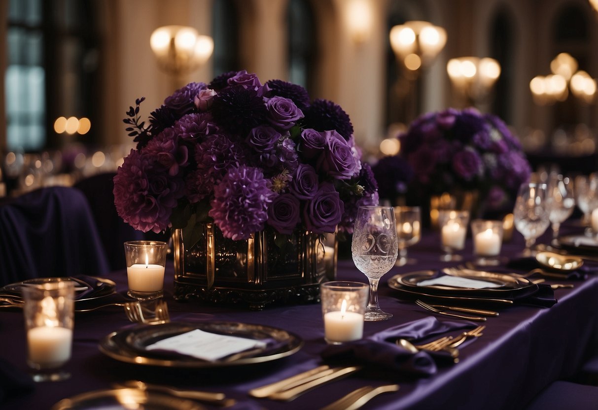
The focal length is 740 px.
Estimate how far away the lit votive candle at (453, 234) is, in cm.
232.2
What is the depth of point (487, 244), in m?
2.205
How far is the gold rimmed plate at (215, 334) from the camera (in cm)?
114.2
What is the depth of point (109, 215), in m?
2.732
